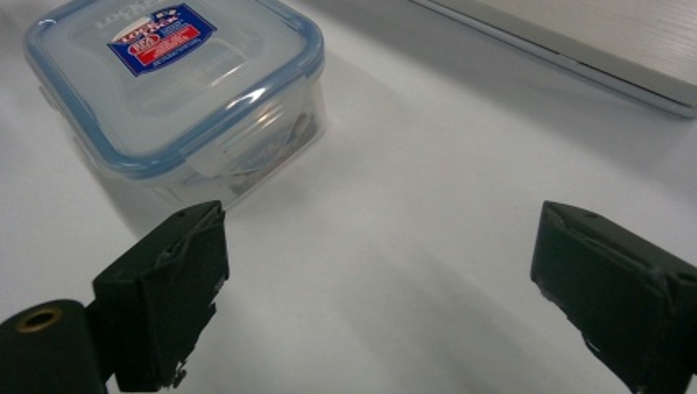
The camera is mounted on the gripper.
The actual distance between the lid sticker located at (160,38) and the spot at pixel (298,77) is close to 6.2 cm.
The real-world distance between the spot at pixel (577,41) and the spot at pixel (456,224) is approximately 11.1 cm.
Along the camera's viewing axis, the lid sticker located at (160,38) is 14.3 cm out.
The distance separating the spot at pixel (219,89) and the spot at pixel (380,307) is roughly 9.8 cm.
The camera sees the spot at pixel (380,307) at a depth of 13.2 cm.
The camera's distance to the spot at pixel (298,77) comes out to 13.1 cm.
